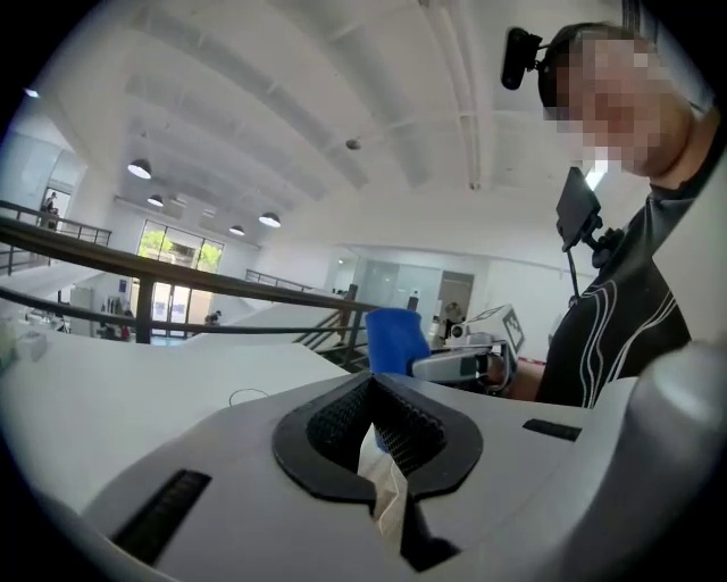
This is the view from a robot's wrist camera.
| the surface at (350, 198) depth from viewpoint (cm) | 410 |
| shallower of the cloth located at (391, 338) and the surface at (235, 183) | cloth located at (391, 338) |
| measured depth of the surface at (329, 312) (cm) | 353 |
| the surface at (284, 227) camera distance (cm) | 528 |
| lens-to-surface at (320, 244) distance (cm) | 459 |
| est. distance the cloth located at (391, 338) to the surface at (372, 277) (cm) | 553 |
